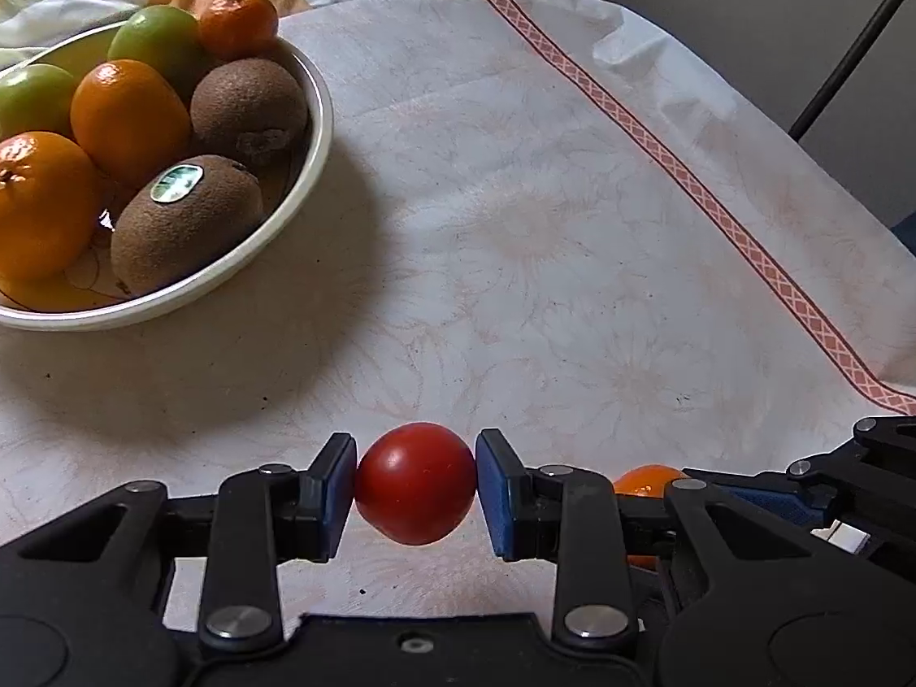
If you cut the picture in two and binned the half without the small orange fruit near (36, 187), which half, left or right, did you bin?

right

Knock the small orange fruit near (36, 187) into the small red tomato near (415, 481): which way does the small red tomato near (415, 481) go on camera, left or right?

right

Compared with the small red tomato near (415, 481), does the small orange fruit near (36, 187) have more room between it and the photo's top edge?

no

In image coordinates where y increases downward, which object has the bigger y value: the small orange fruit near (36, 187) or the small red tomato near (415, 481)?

the small red tomato

